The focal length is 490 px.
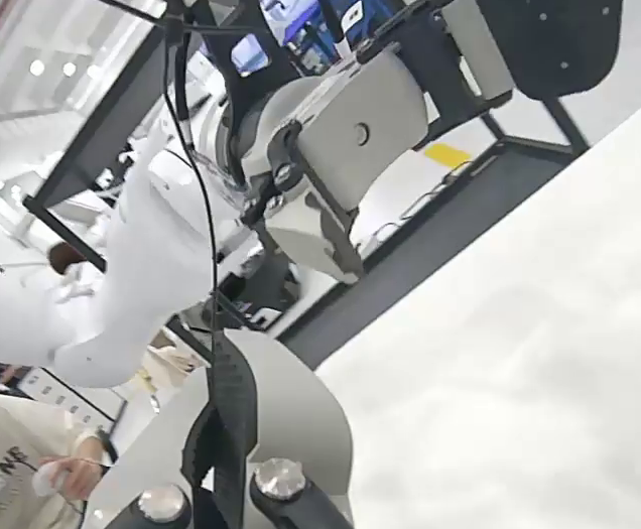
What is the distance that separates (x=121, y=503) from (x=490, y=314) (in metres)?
0.42

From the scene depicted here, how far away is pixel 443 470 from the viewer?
35.4cm

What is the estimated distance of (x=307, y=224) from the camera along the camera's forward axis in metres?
0.21

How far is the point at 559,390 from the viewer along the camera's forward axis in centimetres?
34.4

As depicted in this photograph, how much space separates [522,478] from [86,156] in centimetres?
91.1

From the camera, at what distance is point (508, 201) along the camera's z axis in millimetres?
877

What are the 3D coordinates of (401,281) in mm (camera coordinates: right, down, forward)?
(150, 40, 971)

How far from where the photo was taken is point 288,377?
0.10 meters

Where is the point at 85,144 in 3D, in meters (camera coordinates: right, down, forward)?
(-0.434, -0.221, 0.885)

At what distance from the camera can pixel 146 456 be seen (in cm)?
8.7

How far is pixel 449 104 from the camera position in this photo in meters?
0.21

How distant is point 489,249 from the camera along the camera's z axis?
1.740 ft

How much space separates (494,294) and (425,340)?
0.07 m

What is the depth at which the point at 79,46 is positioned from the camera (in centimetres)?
502.6

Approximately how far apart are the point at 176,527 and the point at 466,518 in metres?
0.29

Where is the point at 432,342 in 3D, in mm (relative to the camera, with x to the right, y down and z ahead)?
(104, 76, 478)

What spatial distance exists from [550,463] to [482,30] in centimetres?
25.0

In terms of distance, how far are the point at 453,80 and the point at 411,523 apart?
0.28m
